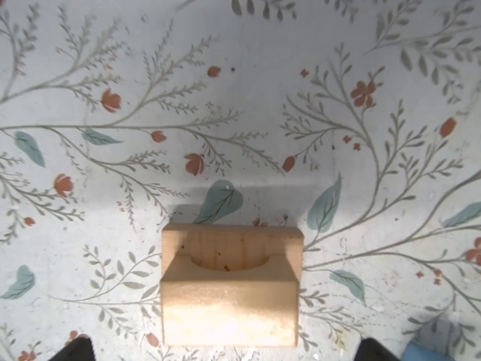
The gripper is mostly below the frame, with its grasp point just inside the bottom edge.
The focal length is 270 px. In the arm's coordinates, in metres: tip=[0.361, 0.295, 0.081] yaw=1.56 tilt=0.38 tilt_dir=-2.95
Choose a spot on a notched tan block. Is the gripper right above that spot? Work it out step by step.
Notched tan block: at (229, 282)
Going straight down, the gripper lands at: (226, 321)
Offset right in the image: about 0.002 m
Offset up in the image: about 0.017 m
Image right, in the arm's axes = (cos(yaw), sin(yaw)) = (cos(1.56), sin(1.56)) = (0.011, 1.000)
Image up, in the arm's axes = (-sin(yaw), cos(yaw)) = (-1.000, 0.011)
Move = offset right * image right + offset up * image up = 0.002 * (0.011, 1.000) + 0.017 * (-1.000, 0.011) = (-0.017, 0.002) m
Target = tip + move = (0.361, 0.295) + (-0.017, 0.002) = (0.344, 0.297) m
Length of the move = sqrt((-0.017)^2 + 0.002^2) = 0.017 m
Lined up (within 0.02 m)? 0.017 < 0.02, so yes
